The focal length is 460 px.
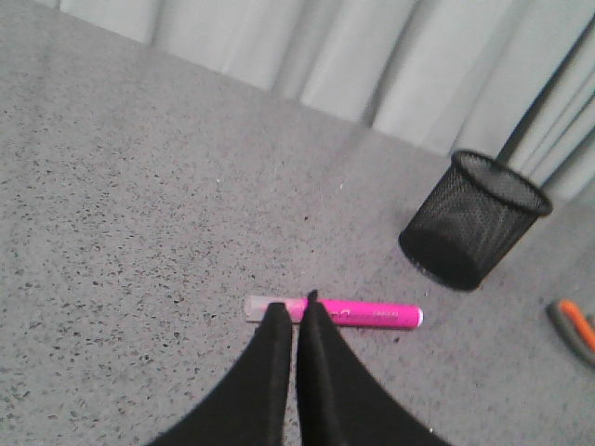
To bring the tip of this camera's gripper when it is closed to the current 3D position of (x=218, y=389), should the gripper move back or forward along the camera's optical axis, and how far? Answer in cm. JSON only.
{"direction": "back", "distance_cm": 4.2}

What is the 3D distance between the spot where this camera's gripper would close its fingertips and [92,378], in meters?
0.143

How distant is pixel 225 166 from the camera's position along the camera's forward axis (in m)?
0.408

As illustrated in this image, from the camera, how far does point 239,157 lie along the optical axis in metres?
0.431

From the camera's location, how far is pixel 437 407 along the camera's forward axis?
28.3 cm

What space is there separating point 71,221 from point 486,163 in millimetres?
339

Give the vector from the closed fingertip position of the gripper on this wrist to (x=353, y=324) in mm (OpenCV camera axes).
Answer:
(38, 47, 191)

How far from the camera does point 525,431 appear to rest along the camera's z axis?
0.295m

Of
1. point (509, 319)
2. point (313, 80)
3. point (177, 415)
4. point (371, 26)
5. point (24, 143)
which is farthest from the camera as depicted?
point (313, 80)

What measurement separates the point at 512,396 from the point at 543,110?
1.670 feet

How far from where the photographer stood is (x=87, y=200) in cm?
30.4

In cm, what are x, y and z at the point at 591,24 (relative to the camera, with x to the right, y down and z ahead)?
(39.5, -24.2, 62.1)

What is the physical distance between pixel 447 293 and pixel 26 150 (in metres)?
0.339

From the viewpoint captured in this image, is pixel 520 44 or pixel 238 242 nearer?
pixel 238 242

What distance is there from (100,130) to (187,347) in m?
0.211

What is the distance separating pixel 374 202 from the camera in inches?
18.55

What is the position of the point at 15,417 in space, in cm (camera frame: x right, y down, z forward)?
(-11.5, 8.7, 18.8)

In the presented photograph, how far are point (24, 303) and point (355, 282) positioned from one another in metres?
0.217

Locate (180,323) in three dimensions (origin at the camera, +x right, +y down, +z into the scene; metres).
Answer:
(-0.065, 0.066, 0.257)

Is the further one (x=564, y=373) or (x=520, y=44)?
(x=520, y=44)

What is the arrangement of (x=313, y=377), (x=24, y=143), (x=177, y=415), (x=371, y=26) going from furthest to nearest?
(x=371, y=26) → (x=24, y=143) → (x=177, y=415) → (x=313, y=377)

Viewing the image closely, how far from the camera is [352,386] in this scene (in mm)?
76

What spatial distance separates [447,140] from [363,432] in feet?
2.187

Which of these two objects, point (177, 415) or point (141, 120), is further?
point (141, 120)

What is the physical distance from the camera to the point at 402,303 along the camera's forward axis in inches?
13.89

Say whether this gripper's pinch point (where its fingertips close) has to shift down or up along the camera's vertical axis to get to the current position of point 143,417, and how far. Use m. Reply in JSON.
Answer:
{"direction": "down", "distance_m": 0.063}

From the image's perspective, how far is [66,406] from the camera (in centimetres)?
19.9
